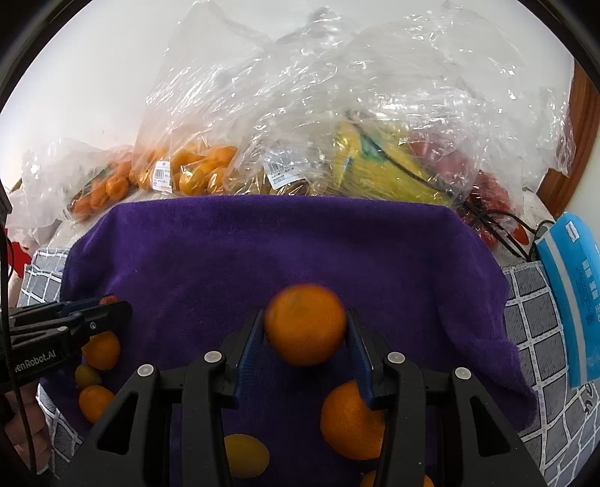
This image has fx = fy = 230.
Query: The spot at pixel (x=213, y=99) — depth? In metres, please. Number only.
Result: 0.20
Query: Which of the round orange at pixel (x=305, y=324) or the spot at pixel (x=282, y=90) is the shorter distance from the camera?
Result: round orange at pixel (x=305, y=324)
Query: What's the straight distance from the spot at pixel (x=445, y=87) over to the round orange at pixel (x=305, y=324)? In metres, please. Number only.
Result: 0.18
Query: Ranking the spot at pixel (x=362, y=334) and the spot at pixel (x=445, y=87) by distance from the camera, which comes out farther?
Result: spot at pixel (x=445, y=87)
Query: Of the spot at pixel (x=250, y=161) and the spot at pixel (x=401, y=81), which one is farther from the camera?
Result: spot at pixel (x=250, y=161)
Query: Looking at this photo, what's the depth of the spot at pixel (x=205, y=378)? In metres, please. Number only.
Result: 0.06
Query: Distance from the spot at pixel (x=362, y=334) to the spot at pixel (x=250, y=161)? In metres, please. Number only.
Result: 0.19
